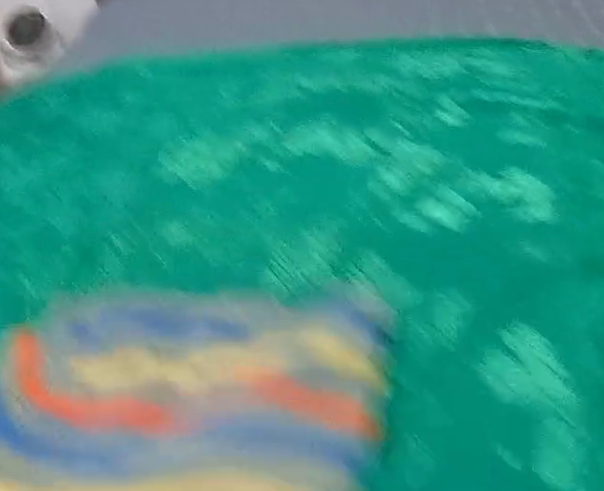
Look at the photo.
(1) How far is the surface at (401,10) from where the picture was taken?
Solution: 105.2 centimeters
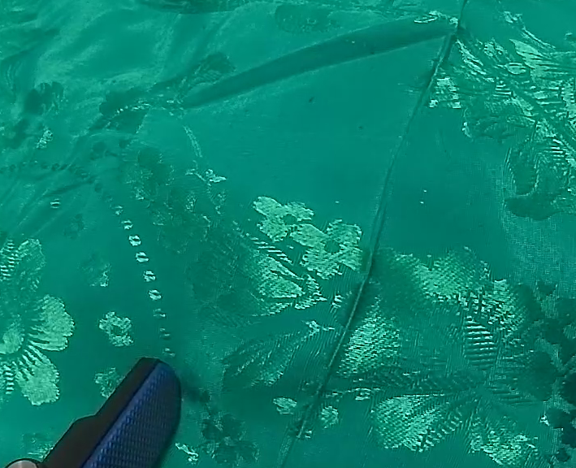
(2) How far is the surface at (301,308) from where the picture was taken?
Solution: 10.2 centimeters
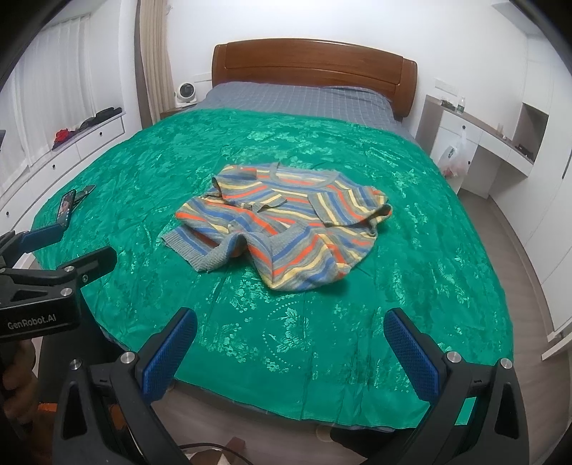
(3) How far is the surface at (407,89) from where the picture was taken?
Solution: 130.8 centimeters
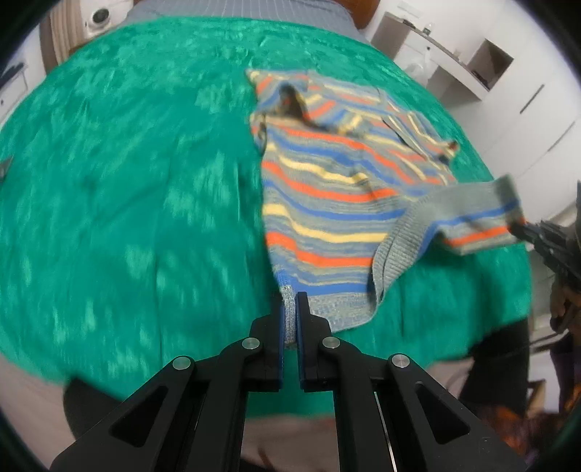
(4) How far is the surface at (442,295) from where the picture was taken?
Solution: 22.6 centimeters
